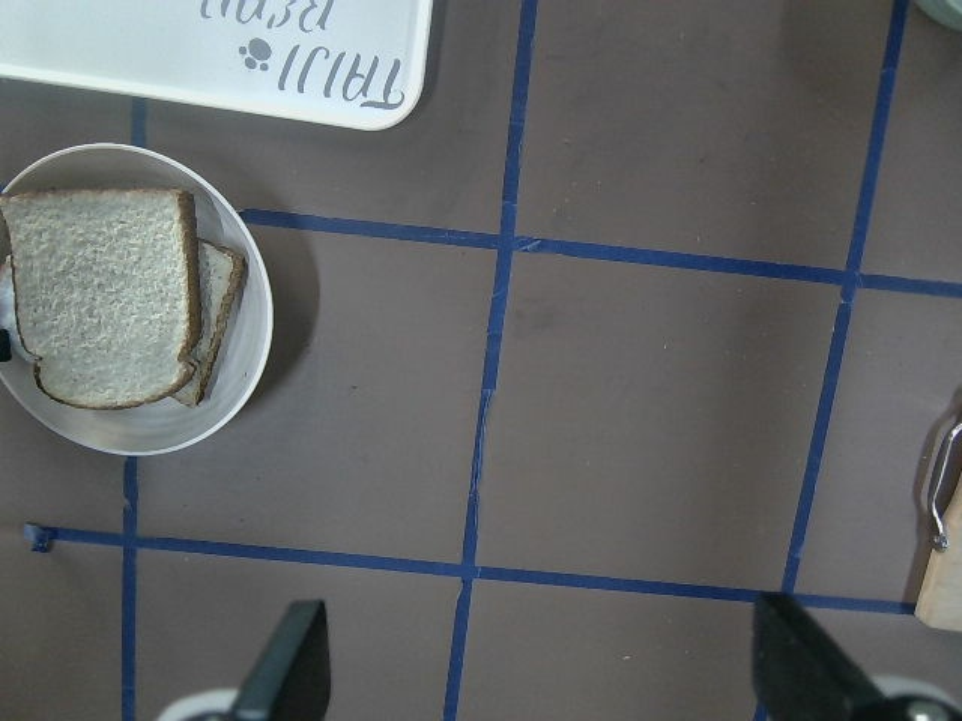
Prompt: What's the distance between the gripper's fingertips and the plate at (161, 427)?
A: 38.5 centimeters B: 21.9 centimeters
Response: A

